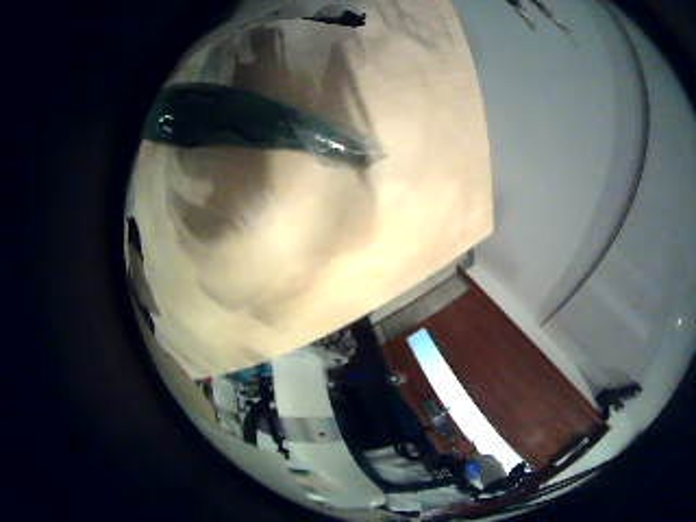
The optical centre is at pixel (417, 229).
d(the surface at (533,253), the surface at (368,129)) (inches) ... 36.1
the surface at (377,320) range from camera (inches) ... 56.6
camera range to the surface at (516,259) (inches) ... 35.1
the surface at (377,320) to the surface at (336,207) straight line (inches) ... 65.1
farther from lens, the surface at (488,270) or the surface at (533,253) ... surface at (488,270)
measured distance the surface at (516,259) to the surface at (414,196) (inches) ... 39.6
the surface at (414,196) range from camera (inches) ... 4.5
